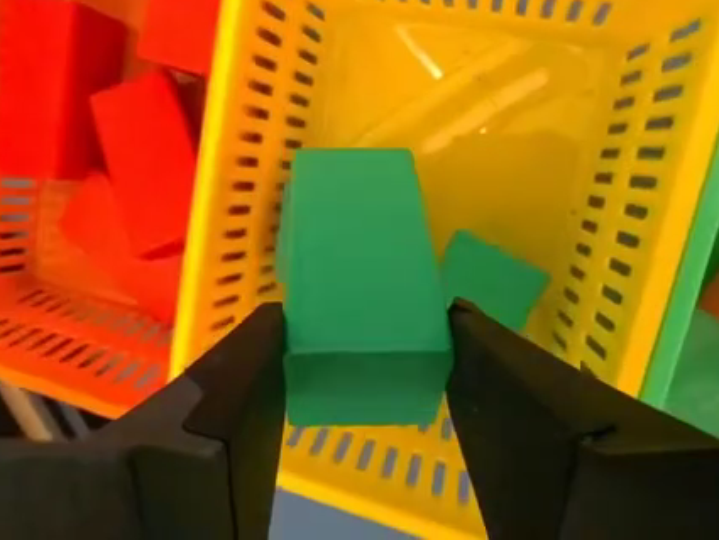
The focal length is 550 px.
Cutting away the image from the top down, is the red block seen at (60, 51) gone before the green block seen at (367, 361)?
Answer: yes
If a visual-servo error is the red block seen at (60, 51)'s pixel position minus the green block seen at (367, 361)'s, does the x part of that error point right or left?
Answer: left
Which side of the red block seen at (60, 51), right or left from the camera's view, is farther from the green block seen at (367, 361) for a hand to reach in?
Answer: left
